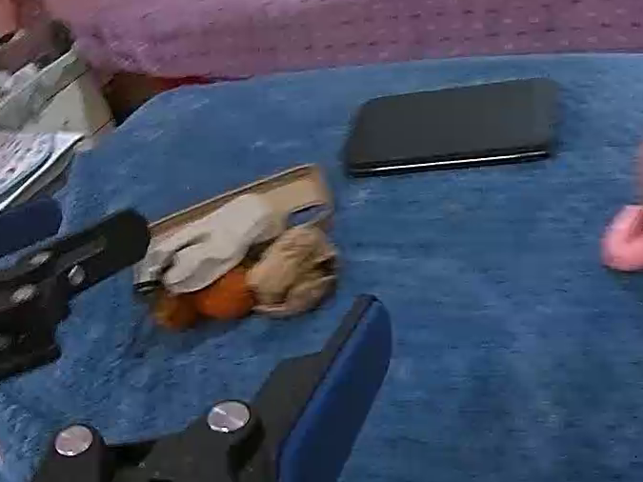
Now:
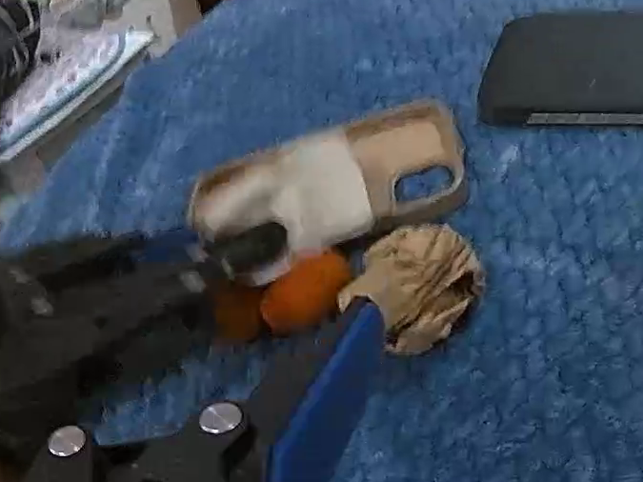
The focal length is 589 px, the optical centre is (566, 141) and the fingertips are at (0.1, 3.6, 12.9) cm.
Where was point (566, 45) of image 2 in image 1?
[400, 116]
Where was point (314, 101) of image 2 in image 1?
[225, 171]
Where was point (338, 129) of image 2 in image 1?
[246, 187]
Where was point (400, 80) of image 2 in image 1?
[287, 152]
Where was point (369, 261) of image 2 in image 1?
[267, 252]
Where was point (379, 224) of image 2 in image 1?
[275, 237]
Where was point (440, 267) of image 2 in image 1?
[311, 250]
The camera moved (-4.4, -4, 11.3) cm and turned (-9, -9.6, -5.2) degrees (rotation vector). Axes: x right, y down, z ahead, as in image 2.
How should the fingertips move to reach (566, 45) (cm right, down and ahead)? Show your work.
In image 1: (400, 116)
Lens distortion: too large to triangulate
Depth ≈ 30.3 cm
Right of the camera = (x − centre x) × depth / focal length = (566 − 566) × 30.3 / 589 = 0.0 cm
Down from the camera = (y − centre y) × depth / focal length = (45 − 141) × 30.3 / 589 = -4.9 cm
Offset = (right, down, depth) − fingertips = (0.0, -4.9, 30.3) − (0.1, 3.6, 12.9) = (-0.1, -8.5, 17.4) cm
Between the fingers? no
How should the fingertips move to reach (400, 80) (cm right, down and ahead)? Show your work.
In image 1: (287, 152)
Lens distortion: large, but it mostly cancels out here
Corrected for the turn = (287, 152) rotated by (9, 9.6, 5.2) degrees = (402, 41)
Shift in y = 41 − 80 = -39 px
Pixels from centre = 41 − 141 = -100 px
Depth = (focal length × move down − pixels from centre × move ahead) / shift = (589 × (-4) − (-100) × 11.3) / (-39) = (-2356 − (-1130)) / (-39) = -1226 / (-39) = 31.4 cm
Right of the camera ≈ -9.2 cm
Down from the camera ≈ -3.4 cm
Offset = (right, down, depth) − fingertips = (-9.2, -3.4, 31.4) − (0.1, 3.6, 12.9) = (-9.3, -7.0, 18.5) cm
Between the fingers? no
